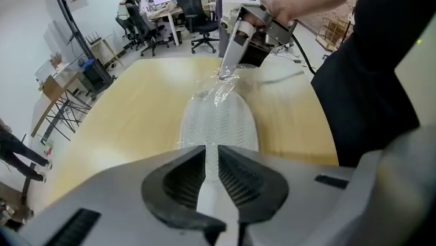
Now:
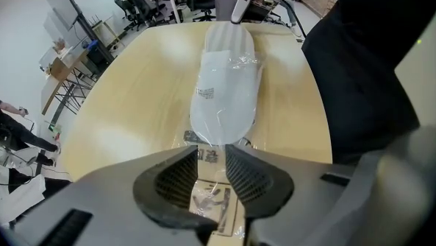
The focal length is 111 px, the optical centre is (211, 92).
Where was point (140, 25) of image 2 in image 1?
[139, 44]
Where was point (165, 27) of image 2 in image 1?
[156, 62]
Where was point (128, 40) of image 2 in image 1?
[127, 59]
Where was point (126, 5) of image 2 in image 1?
[126, 24]
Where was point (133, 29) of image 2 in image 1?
[132, 48]
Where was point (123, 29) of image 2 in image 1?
[122, 47]
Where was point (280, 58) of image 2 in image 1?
[295, 117]
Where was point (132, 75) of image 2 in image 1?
[113, 132]
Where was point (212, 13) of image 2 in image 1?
[211, 36]
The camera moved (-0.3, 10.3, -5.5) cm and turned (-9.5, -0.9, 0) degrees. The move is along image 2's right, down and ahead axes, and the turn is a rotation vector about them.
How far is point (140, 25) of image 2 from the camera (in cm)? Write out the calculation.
Match in image 1: (139, 44)
Lens distortion: too large to triangulate
Depth ~ 270.9 cm
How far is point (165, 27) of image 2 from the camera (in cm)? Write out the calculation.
Match in image 1: (156, 62)
Lens distortion: too large to triangulate
Depth ~ 41.6 cm
